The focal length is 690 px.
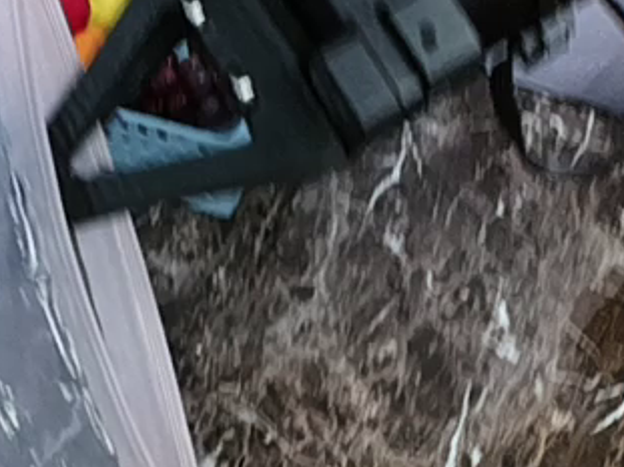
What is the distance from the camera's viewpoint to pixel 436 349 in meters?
0.431

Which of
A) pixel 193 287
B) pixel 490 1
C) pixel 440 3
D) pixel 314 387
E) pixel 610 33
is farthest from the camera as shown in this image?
pixel 610 33

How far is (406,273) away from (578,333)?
0.418ft

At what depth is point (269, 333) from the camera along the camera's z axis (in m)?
0.429

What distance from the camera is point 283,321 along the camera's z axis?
0.436m

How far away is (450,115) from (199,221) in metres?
0.237

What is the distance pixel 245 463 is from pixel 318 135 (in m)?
0.276

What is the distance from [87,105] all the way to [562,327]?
1.241ft

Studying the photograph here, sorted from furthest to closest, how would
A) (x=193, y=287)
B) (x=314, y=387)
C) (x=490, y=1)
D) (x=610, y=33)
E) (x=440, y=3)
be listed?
(x=610, y=33)
(x=193, y=287)
(x=314, y=387)
(x=490, y=1)
(x=440, y=3)

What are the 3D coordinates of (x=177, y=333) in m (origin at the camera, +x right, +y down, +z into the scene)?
(-0.084, 0.063, 0.425)

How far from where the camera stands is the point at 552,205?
1.703ft

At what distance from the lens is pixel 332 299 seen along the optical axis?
1.475ft

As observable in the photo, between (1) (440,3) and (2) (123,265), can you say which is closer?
(1) (440,3)

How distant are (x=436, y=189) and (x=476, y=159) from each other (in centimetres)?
5.3

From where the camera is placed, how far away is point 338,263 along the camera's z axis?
1.536ft

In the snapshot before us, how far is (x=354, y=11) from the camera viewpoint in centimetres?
12.2

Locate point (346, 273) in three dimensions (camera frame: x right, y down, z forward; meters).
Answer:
(0.023, 0.027, 0.464)

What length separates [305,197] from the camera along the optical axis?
505 mm

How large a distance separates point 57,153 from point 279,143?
57 millimetres

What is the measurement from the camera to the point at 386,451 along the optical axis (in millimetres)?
385

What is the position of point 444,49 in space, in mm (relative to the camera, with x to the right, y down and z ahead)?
(24, -33, 121)

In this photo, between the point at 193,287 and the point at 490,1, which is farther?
the point at 193,287
